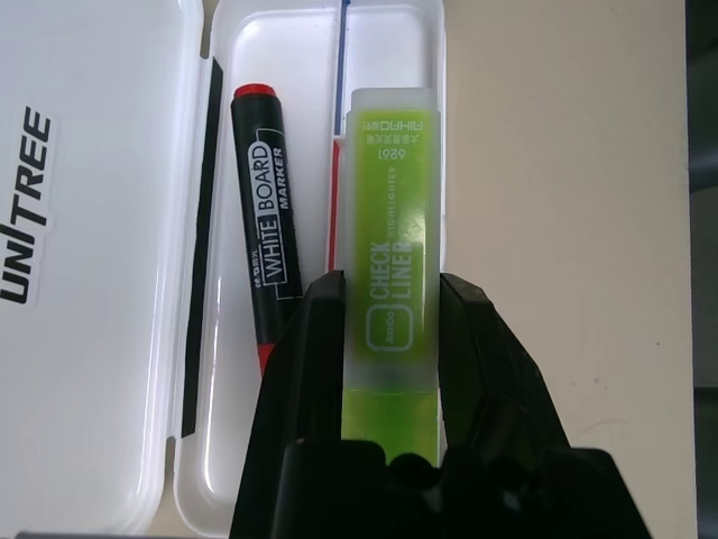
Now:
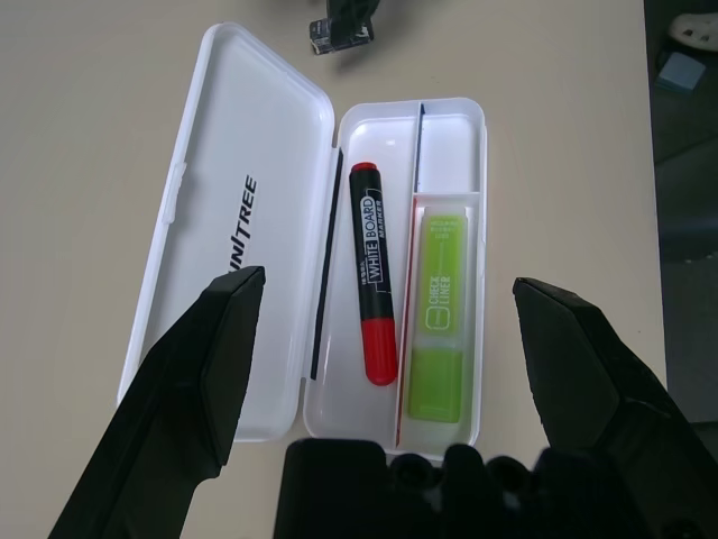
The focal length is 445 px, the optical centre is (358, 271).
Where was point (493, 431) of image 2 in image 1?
hidden
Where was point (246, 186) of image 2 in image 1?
[26, 130]
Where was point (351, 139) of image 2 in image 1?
[237, 46]
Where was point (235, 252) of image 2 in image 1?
[12, 253]
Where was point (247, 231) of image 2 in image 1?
[38, 213]
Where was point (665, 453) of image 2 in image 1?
on the gripper
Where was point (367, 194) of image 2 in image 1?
[258, 138]
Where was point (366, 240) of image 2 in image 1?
[258, 216]
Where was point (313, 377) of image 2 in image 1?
[188, 431]
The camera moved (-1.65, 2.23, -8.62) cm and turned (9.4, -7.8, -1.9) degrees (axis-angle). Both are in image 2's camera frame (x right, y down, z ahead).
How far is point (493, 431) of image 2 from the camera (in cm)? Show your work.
Match in image 1: hidden, so can't triangulate
Depth by eye ≈ 21.3 cm
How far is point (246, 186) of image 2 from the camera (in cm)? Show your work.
Match in image 1: (26, 130)
Lens distortion: small
Without the rotation = (26, 130) rotated by (-9.4, 7.8, 1.9) degrees = (125, 207)
Shift in x = 125 − 246 = -121 px
Pixels from centre = 125 − 358 = -233 px
Depth = (focal length × move right − pixels from centre × move ahead) / shift = (445 × (-1.65) − (-233) × (-8.62)) / (-121) = (-734.25 − 2008.46) / (-121) = -2742.71 / (-121) = 22.7 cm
